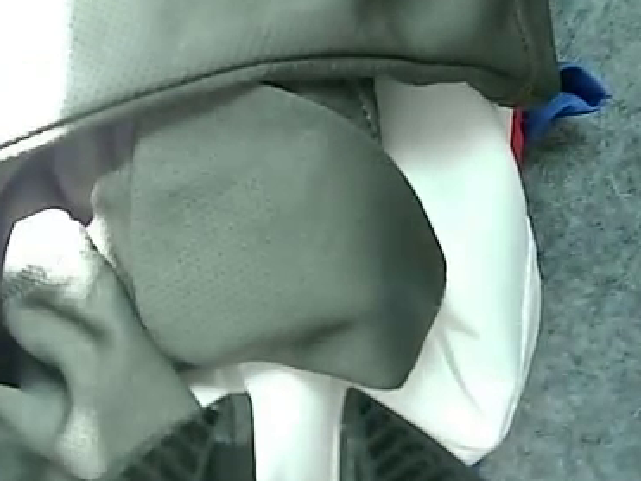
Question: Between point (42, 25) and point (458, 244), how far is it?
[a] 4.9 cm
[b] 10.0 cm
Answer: b

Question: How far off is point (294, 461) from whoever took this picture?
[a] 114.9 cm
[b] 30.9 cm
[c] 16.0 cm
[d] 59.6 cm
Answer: c

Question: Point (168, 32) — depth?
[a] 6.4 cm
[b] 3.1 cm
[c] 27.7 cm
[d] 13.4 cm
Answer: d

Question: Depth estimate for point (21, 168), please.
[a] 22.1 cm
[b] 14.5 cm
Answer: b

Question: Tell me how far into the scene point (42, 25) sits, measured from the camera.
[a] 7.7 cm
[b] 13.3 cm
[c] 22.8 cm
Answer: b

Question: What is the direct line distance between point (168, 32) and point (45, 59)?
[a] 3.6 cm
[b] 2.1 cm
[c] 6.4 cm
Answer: b

